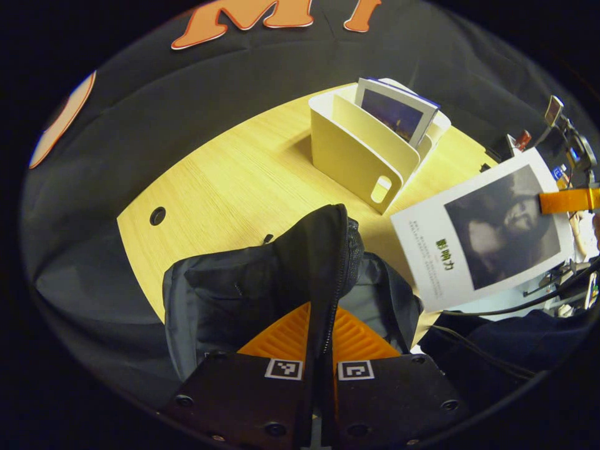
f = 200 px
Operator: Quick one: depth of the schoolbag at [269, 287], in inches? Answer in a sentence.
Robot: The camera is separated from the schoolbag at [269, 287] by 11.4 in.
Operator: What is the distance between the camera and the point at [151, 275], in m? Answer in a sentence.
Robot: In camera coordinates, the point at [151, 275] has a depth of 0.374 m.
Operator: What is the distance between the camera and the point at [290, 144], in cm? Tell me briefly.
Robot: The point at [290, 144] sits 50.4 cm from the camera.
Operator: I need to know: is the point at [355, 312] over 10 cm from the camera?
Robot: Yep.
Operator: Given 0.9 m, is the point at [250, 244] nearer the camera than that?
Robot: Yep.
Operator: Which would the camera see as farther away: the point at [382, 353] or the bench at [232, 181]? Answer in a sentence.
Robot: Of the point at [382, 353] and the bench at [232, 181], the camera is farther from the bench at [232, 181].
